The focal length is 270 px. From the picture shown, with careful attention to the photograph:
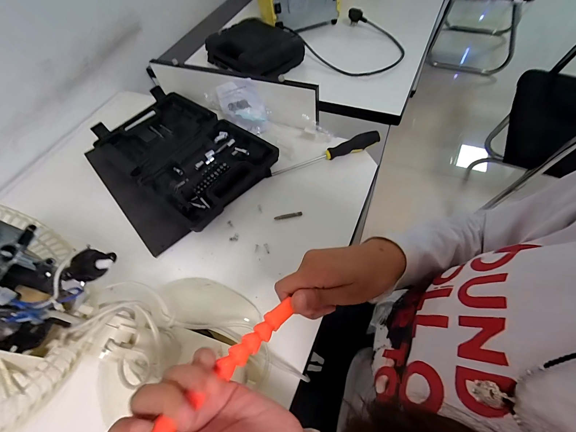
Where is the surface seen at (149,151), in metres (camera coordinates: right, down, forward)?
(-0.276, -0.128, 0.543)

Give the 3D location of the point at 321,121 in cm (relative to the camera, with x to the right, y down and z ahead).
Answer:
(7.8, -22.1, 63.5)

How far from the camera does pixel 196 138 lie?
1.789 feet

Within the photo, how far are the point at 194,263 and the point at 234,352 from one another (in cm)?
24.9

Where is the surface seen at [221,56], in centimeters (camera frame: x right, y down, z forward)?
(-16.4, -39.3, 66.9)

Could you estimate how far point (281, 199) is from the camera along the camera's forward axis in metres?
0.47

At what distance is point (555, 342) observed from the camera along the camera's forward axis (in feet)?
0.53

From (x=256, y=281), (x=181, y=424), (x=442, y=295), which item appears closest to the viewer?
(x=181, y=424)

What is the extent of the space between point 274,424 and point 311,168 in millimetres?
399

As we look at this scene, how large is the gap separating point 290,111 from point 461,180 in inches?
46.27

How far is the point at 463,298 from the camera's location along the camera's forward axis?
0.744 ft

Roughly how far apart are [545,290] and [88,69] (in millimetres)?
878

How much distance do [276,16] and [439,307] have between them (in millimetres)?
792

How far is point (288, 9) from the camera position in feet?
2.36

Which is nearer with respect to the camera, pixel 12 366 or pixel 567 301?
pixel 567 301

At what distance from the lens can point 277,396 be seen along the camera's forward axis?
1.033 ft

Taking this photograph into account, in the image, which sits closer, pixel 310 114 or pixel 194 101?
pixel 310 114

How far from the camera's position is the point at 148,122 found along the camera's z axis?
0.59 meters

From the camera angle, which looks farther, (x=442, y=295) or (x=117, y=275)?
(x=117, y=275)

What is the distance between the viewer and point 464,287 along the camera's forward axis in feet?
0.76

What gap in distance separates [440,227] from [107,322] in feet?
1.21

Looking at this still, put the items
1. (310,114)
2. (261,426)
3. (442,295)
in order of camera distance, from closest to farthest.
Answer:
(261,426)
(442,295)
(310,114)

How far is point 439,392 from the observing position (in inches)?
8.24
